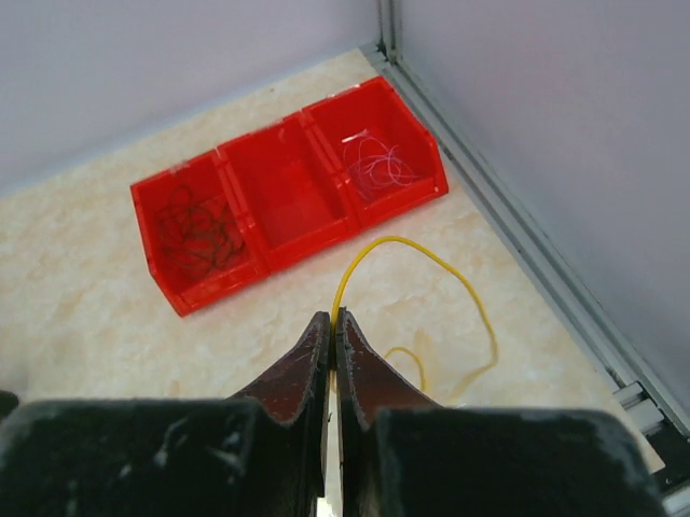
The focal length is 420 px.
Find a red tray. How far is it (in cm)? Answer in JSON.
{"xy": [305, 187], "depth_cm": 59.1}
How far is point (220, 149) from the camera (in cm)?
54.2
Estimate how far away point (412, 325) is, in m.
0.482
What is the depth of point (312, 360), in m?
0.098
